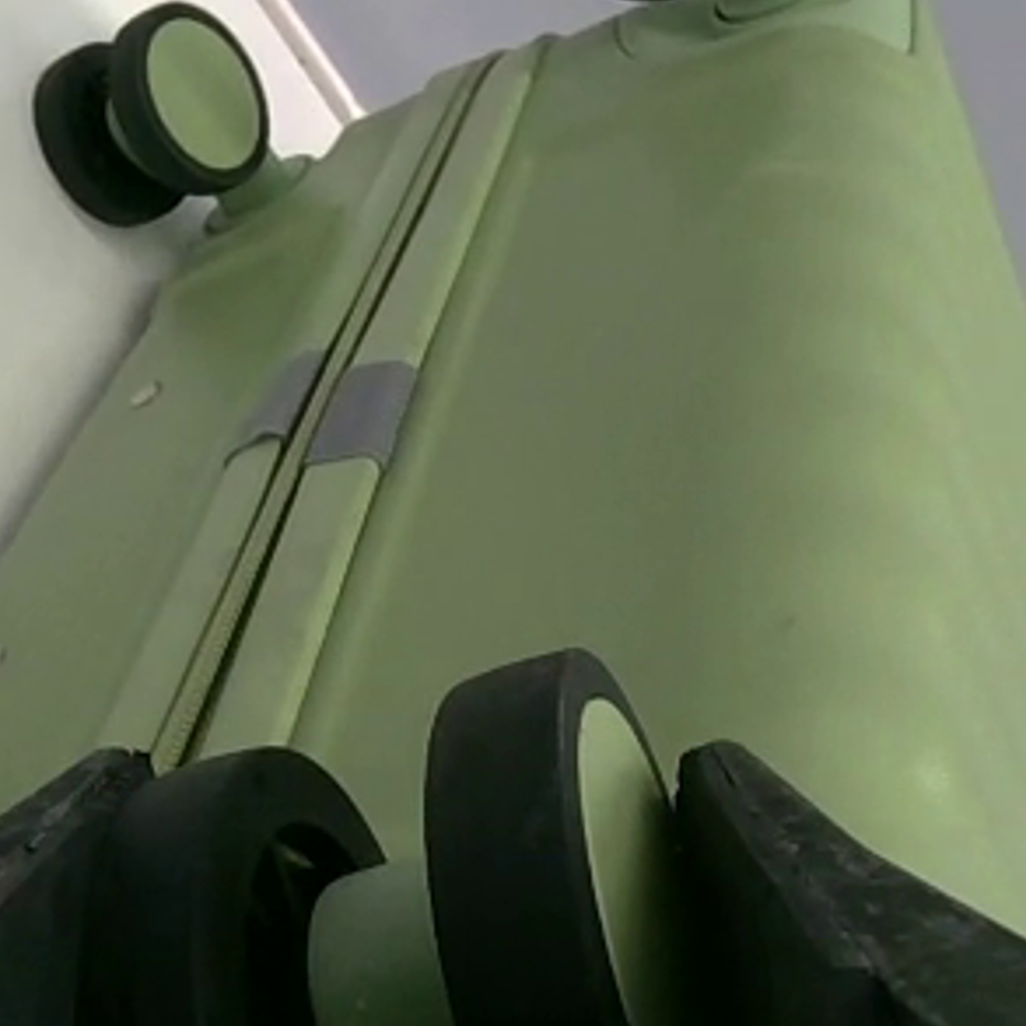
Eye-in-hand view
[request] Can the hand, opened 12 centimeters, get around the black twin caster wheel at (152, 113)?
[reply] yes
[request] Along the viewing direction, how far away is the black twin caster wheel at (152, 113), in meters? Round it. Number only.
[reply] 0.41
